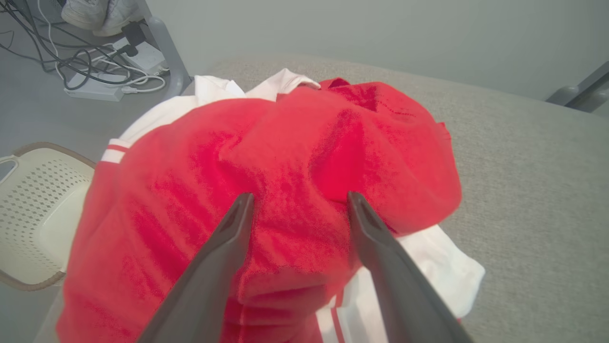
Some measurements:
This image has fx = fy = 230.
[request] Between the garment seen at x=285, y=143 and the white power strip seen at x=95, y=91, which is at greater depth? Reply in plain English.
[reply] The white power strip is further.
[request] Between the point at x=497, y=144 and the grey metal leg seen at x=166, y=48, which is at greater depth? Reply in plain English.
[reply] The grey metal leg seen at x=166, y=48 is further.
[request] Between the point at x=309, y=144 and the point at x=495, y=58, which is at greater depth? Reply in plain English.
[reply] The point at x=495, y=58 is further.
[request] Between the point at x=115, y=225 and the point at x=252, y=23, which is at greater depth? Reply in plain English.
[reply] The point at x=252, y=23 is further.
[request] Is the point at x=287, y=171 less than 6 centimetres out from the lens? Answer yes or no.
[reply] no
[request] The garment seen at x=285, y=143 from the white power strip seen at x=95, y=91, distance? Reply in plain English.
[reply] Just about 94.8 centimetres.
